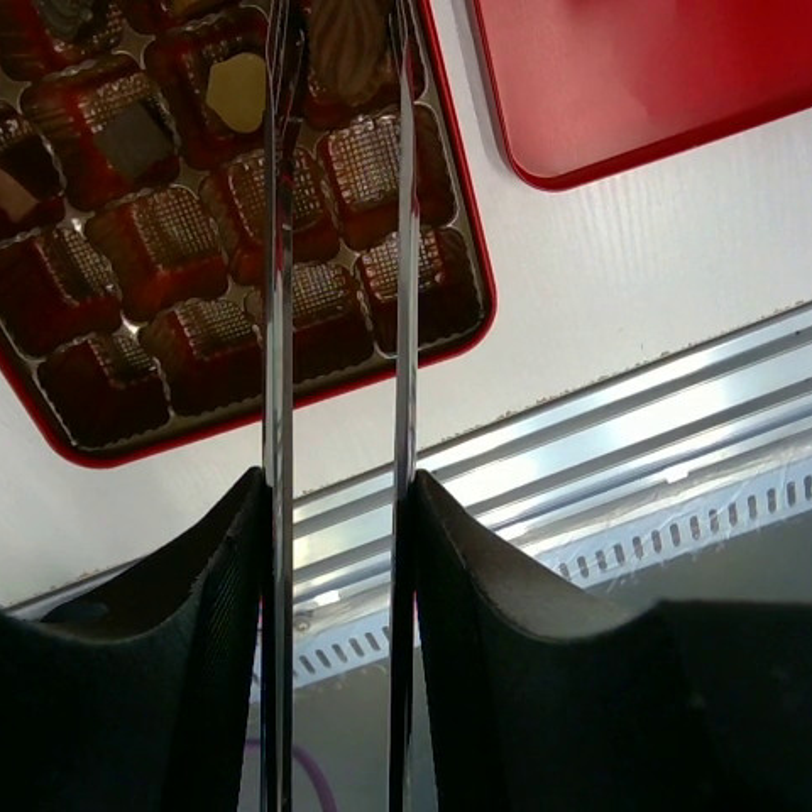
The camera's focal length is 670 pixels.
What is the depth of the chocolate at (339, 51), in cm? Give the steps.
Actual span: about 2.3 cm
Edge pixels: (310, 51), (384, 51)
Span in the image = 384 - 310 = 74 px
Distance from the camera = focal length * actual span / span in the image = 670 * 2.3 / 74 = 20.8 cm
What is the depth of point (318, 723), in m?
0.43
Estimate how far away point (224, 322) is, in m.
0.25
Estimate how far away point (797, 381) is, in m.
0.34
